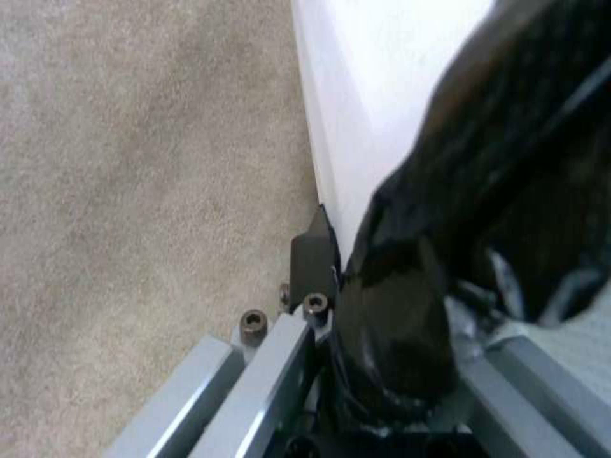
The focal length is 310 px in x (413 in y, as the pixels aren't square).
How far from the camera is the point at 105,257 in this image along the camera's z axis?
11.58 inches

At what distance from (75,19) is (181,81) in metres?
0.098

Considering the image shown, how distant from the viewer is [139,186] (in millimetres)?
309

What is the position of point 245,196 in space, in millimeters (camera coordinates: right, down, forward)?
(-67, -27, 359)

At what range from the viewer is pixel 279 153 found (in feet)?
1.242

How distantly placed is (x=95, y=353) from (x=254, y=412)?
0.297 metres

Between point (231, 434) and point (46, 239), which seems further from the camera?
point (46, 239)

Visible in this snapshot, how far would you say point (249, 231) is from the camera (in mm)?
359

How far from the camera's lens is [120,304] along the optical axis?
0.299 meters

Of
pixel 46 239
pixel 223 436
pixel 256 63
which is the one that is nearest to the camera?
pixel 223 436

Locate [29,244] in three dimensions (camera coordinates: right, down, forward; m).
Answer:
(-0.239, 0.011, 0.268)

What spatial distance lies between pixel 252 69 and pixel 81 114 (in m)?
0.178

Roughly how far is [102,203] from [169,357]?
13.1 cm

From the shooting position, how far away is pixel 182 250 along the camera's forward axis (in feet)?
1.070

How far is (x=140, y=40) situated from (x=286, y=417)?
337 millimetres

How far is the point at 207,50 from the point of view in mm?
343

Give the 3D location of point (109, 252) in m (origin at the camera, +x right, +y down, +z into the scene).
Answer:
(-0.187, 0.018, 0.296)

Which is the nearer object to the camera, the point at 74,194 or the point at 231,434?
the point at 231,434

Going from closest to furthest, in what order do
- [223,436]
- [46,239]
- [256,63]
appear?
[223,436], [46,239], [256,63]

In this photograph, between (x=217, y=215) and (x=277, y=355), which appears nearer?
(x=277, y=355)

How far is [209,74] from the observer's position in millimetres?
343

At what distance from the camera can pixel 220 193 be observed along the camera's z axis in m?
0.345

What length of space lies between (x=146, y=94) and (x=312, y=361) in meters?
0.308
